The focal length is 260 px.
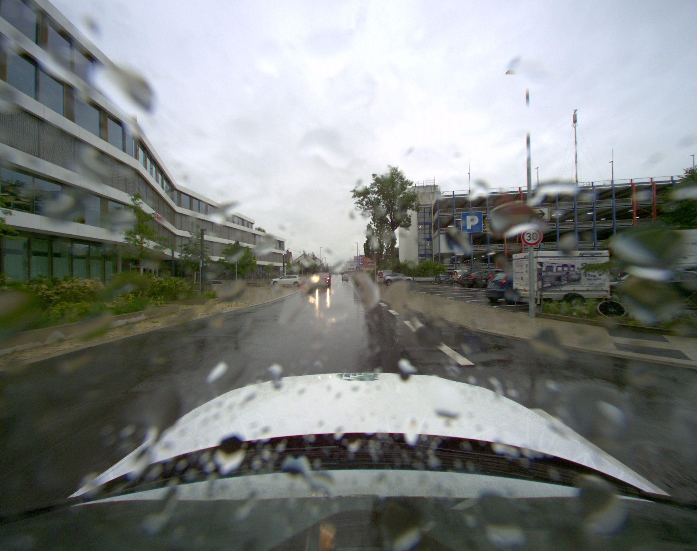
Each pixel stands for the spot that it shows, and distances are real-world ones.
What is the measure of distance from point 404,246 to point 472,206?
164 ft

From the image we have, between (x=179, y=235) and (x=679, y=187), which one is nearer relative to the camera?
(x=679, y=187)

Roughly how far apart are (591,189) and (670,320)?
386 cm

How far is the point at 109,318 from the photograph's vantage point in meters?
7.45

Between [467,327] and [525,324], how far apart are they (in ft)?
5.24

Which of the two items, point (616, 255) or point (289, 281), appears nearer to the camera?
point (616, 255)

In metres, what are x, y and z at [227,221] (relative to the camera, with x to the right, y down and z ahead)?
(-29.53, -12.17, 61.27)

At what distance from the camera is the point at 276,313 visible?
10318mm

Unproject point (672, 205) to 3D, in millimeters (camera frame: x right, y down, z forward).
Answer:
(42733, -9057, 34931)

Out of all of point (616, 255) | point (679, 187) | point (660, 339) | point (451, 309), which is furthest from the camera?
point (679, 187)

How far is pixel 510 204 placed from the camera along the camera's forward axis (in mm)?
8557

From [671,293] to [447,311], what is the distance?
351 inches

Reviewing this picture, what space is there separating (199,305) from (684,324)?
1655 cm

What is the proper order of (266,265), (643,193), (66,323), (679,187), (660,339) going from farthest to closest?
1. (266,265)
2. (643,193)
3. (679,187)
4. (66,323)
5. (660,339)

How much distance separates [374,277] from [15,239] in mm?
38335

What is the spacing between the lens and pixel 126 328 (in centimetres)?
752

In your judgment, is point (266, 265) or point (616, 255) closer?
point (616, 255)

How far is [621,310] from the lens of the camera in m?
7.57

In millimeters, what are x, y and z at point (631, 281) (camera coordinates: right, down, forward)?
(7486, 208, 7026)

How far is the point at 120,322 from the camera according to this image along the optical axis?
7848mm

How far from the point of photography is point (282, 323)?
8.21m

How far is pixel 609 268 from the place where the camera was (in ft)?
25.7

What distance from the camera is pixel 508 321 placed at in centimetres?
802
